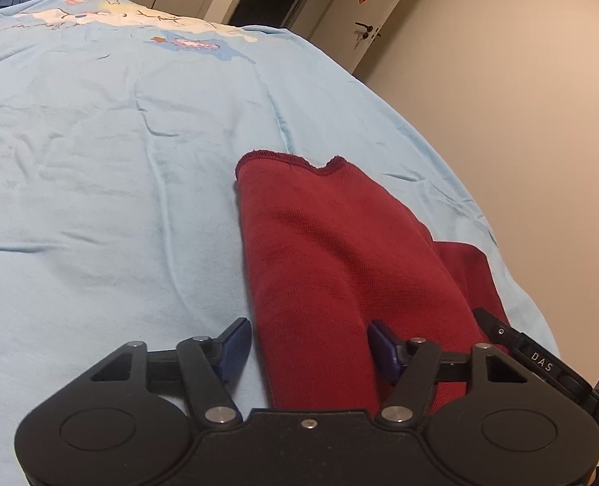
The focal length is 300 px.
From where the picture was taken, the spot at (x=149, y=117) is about 0.244 meters away.
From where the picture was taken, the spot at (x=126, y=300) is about 0.123 meters away.
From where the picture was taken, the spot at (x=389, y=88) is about 2.052 meters away.
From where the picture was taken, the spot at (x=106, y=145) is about 0.194 meters away.
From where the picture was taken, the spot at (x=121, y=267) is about 0.134 meters away.
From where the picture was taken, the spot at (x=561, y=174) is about 0.928 meters away.
